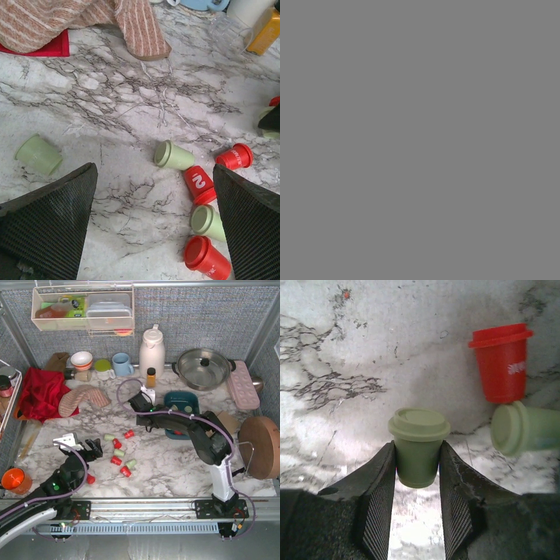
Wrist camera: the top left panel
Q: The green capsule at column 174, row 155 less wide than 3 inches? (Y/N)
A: Y
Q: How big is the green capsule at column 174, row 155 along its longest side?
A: About 1.9 inches
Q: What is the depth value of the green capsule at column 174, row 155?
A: About 10.5 inches
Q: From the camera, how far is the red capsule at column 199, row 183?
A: About 10.5 inches
